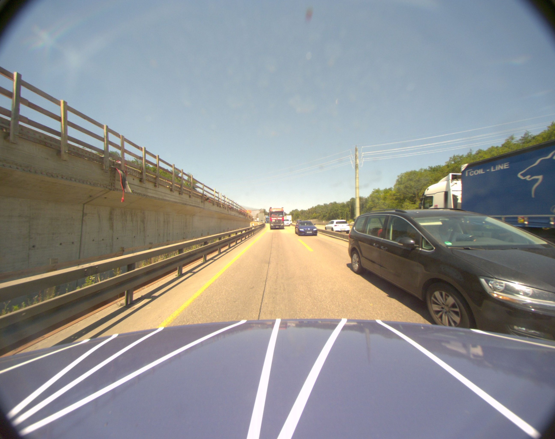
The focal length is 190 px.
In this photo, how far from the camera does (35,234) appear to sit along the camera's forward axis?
6024mm

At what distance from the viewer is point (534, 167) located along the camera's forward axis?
22.1ft

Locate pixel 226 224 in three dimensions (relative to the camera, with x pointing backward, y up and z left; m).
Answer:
(-30.73, -0.51, 8.15)

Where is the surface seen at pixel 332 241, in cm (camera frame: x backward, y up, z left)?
(-1466, -146, -406)

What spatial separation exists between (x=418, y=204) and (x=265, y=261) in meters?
73.0

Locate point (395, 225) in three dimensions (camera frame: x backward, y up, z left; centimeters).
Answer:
(-408, -9, -245)

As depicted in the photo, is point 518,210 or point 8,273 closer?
point 8,273

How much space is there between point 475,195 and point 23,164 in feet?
53.1

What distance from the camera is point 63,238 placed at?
6.84 m

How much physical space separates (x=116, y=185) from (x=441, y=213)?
15.7 m

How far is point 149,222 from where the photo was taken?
1148cm

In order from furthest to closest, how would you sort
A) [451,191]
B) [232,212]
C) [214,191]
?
[232,212], [214,191], [451,191]

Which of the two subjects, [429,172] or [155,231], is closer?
[155,231]

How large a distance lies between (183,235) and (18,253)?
33.1 ft

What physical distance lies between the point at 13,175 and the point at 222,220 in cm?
2316

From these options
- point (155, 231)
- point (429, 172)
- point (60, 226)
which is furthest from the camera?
point (429, 172)

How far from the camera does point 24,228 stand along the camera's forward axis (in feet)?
18.9

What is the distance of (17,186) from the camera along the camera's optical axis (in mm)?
5028

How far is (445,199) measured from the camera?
1057 cm

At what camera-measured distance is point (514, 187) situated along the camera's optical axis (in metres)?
7.31

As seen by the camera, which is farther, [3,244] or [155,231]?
[155,231]

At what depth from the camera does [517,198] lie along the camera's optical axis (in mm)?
7195

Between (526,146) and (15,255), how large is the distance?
95.8 m
